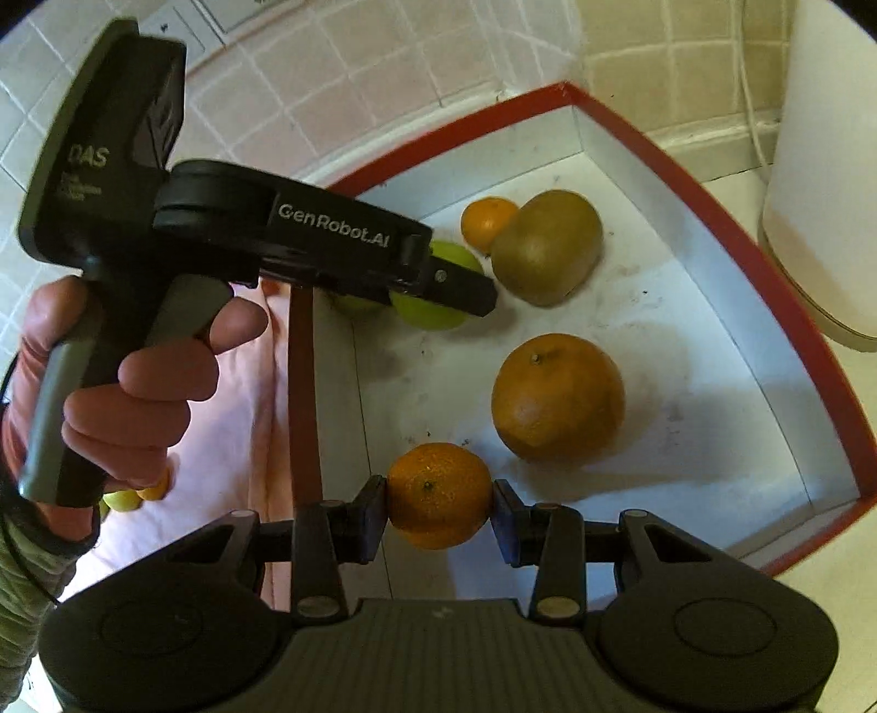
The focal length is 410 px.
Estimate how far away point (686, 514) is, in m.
0.154
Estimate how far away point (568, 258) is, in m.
0.193
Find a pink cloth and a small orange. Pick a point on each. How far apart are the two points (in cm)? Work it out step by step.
Pink cloth: pixel (233, 454), depth ≈ 27.8 cm
Small orange: pixel (439, 486), depth ≈ 12.1 cm
Offset across the image ≈ 15.6 cm
Depth offset = 27.8 - 12.1 = 15.7 cm
Total distance = sqrt(offset across the image^2 + depth offset^2) = sqrt(15.6^2 + 15.7^2) = 22.1 cm
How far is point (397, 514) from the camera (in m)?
0.124
